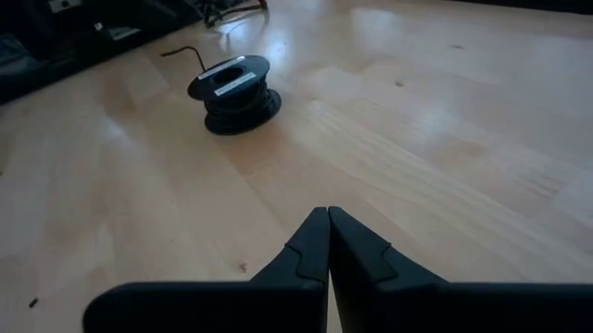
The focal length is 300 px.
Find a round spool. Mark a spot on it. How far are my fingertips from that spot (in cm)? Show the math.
Where the fingertips would meet: pixel (327, 219), depth ≈ 10.9 cm
Round spool: pixel (229, 86), depth ≈ 23.2 cm
Forward = object depth − fingertip depth = 23.2 − 10.9 = 12.3 cm
Right of the fingertips ≈ -6.4 cm
Down from the fingertips ≈ -8.1 cm
Straight-line distance = √(forward² + right² + down²) = √(12.3² + (-6.4)² + (-8.1)²) = 16.1 cm
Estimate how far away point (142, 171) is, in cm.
24.2
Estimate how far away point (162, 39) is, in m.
0.518
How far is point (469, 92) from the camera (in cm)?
21.8
